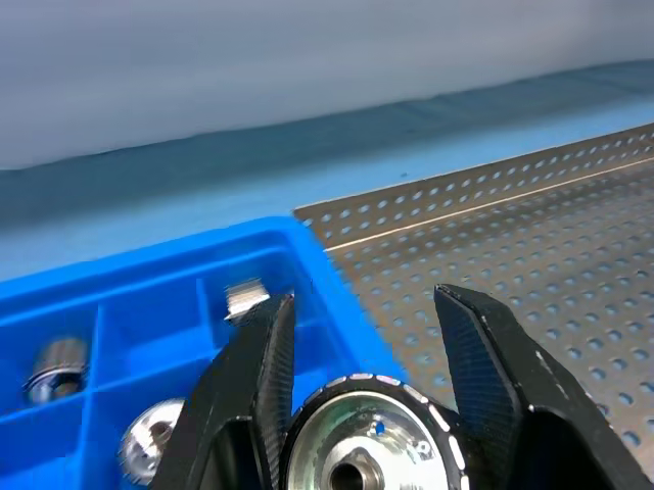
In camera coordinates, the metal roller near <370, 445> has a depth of 2.8 inches.
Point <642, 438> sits 7.4 inches from the camera.
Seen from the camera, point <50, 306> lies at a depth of 7.8 inches.
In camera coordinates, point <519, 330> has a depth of 3.0 inches.
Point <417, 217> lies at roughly 13.0 inches from the camera.
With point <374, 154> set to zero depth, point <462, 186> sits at -3.6 inches.
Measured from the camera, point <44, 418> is 6.6 inches away.
